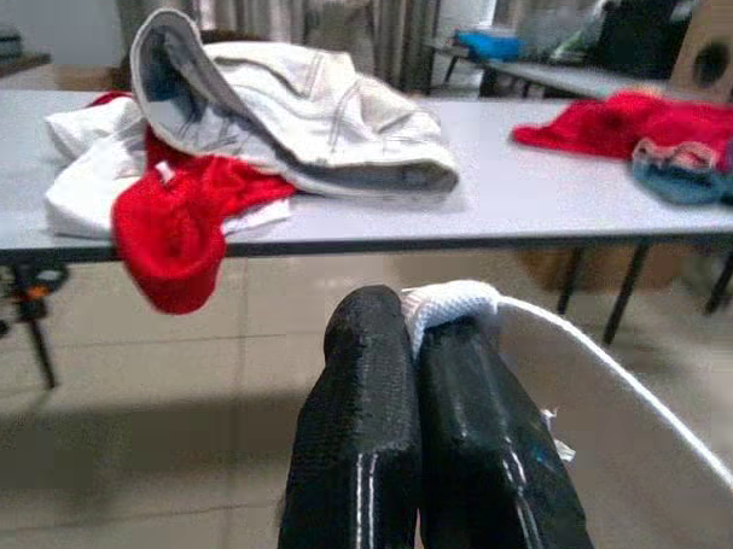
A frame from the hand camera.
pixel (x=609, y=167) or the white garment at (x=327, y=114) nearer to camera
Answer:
The white garment at (x=327, y=114)
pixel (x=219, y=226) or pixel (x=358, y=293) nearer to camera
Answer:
Pixel (x=358, y=293)
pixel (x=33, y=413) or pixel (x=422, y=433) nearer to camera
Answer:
Pixel (x=422, y=433)
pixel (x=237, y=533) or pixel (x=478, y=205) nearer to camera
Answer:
Pixel (x=478, y=205)
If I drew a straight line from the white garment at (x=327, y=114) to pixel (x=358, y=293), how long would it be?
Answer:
504 mm
